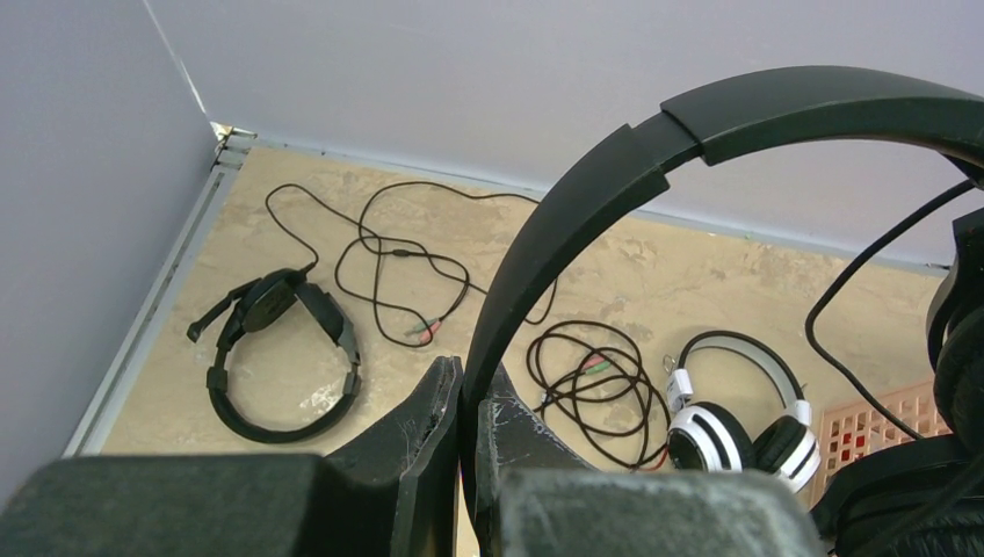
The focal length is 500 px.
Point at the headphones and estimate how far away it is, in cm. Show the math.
Pixel: (268, 295)
Edges: (249, 282), (311, 436)
Size in pixels = √((311 - 249)² + (436 - 282)²) = 166 px
Actual size ≈ 18.8 cm
Distance from the camera = focal length · actual size / size in pixels = 500 · 18.8 / 166 = 56.6 cm
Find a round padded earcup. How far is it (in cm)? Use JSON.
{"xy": [739, 435], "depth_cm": 51.3}
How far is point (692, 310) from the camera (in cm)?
68.6
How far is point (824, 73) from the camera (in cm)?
8.1
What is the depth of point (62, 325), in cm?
51.7
